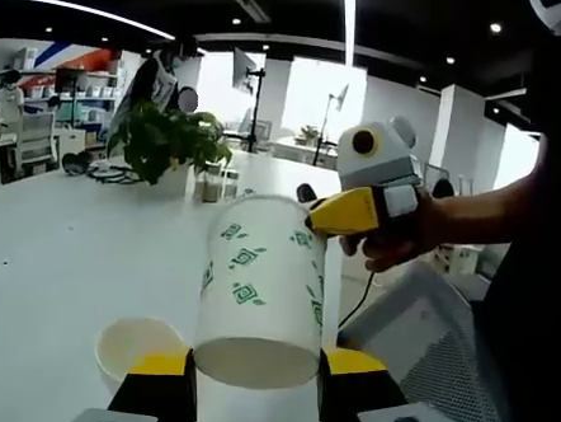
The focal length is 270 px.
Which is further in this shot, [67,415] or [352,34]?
[352,34]

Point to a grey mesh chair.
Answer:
(430, 345)

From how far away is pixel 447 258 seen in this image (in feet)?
8.306

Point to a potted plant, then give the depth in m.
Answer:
(164, 141), 0.675 m

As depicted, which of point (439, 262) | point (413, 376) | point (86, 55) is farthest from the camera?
point (86, 55)

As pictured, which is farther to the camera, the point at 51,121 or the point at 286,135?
the point at 286,135

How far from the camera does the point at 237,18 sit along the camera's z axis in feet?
11.756

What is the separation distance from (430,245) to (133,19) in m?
5.187

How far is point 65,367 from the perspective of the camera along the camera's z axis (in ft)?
0.648

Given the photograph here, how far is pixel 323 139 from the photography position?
3148 millimetres

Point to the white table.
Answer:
(5, 287)

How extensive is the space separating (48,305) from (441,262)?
3270mm

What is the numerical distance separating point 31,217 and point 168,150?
444mm

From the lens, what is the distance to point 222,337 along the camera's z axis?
88mm

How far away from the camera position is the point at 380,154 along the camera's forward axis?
236mm

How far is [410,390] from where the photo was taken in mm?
256

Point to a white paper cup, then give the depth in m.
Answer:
(259,287), 0.106 m

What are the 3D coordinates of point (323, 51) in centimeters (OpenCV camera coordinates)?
(98.3, -339.4, 497.4)

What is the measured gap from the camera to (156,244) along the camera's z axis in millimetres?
519

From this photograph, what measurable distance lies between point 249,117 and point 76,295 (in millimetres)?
2186

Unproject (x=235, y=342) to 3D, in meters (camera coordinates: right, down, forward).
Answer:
(-0.016, 0.048, 0.089)
